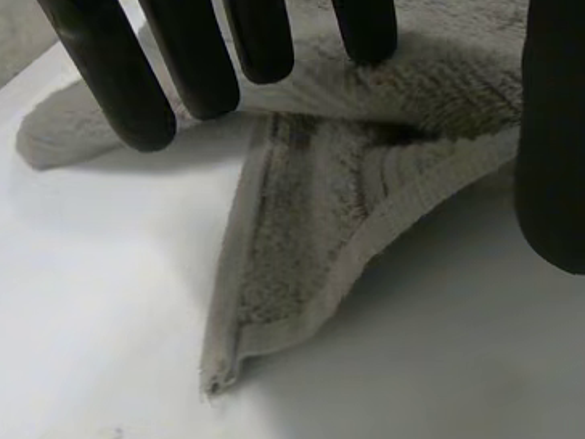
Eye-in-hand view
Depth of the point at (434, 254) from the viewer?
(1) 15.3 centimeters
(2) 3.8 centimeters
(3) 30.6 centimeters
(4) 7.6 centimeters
1
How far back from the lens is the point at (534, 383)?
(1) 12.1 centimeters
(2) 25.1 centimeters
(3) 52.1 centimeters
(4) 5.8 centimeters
1
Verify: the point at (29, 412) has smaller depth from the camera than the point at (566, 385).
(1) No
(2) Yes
1
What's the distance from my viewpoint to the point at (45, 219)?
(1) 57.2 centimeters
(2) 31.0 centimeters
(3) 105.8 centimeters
2
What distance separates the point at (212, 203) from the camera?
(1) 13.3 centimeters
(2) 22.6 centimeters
2
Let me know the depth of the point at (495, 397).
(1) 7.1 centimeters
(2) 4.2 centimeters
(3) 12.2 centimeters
3
